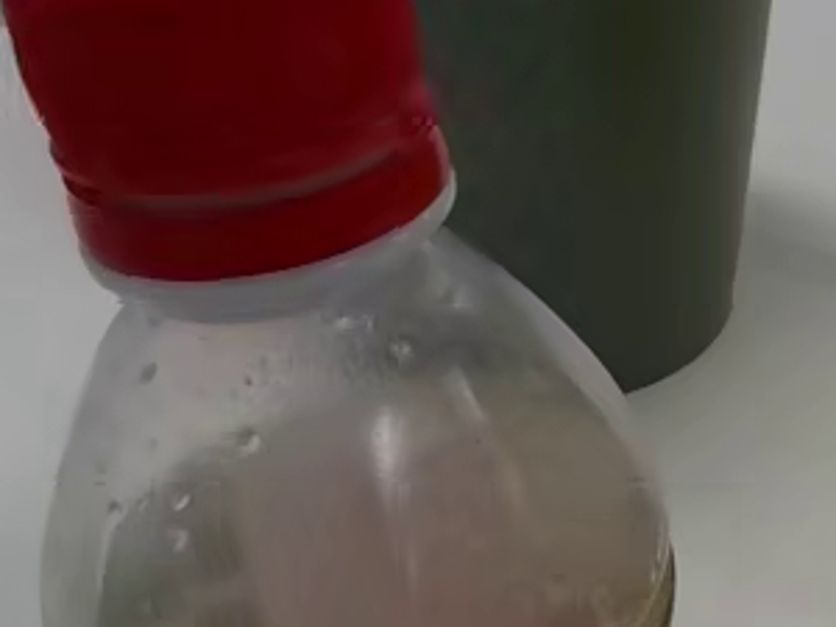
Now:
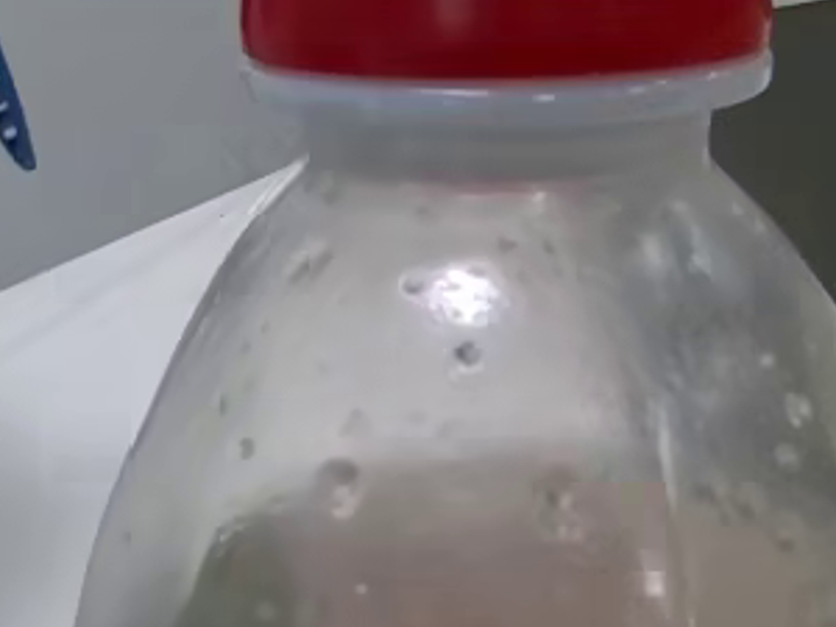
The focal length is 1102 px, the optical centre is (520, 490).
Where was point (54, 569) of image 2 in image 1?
out of view
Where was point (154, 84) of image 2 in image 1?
out of view
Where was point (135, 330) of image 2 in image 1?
out of view
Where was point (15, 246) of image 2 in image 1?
out of view
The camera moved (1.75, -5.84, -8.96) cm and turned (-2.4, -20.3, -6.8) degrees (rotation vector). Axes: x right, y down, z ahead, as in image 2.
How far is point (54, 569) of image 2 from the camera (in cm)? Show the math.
Match in image 1: out of view, so can't triangulate
Estimated depth ~ 55.5 cm
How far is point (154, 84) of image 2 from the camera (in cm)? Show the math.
Match in image 1: out of view, so can't triangulate
Estimated depth ~ 114.8 cm
